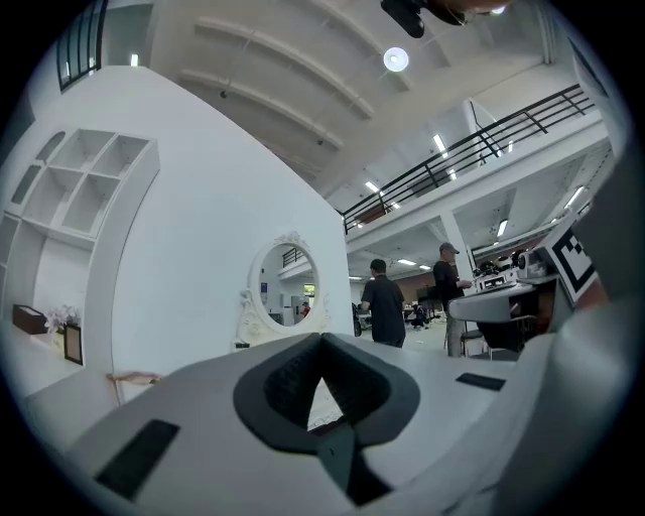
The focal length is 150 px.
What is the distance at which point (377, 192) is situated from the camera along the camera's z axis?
369.0cm

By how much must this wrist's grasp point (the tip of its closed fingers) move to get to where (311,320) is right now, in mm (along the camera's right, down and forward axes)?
(-76, 394, 881)

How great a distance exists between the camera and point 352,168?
4742 millimetres

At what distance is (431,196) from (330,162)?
4.039 metres

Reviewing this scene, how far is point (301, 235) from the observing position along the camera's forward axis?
1210 mm

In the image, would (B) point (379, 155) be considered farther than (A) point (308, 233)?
Yes

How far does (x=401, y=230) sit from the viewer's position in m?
2.964

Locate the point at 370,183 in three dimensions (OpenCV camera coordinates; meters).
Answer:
(1.851, -2.749, 5.328)

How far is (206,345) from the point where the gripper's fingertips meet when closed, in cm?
88.0

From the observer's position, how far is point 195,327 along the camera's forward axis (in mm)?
600

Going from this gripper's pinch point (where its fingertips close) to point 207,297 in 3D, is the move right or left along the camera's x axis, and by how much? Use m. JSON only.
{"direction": "left", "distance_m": 0.620}

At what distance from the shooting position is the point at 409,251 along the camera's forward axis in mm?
4858

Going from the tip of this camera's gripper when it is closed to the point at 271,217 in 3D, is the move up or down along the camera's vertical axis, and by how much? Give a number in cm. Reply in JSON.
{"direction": "up", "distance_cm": 34.2}

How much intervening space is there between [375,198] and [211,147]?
424.6 cm

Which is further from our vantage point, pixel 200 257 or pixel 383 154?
pixel 383 154

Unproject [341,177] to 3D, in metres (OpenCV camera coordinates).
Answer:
(0.687, -2.777, 5.025)

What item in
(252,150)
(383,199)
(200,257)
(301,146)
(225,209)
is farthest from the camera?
(301,146)

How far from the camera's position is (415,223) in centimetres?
268.5

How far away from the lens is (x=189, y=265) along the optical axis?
668 mm

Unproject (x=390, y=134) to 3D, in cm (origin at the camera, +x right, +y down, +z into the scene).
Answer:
(215.7, -381.8, 377.6)

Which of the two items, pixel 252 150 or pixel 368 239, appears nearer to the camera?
pixel 252 150

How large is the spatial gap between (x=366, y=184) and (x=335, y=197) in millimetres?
1310

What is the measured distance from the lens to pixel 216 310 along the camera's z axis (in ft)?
2.277

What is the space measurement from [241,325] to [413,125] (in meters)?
5.993

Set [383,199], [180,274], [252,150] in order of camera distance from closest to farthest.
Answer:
[180,274] → [252,150] → [383,199]

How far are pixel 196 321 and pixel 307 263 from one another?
2.793 feet

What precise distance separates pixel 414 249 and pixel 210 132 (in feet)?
18.709
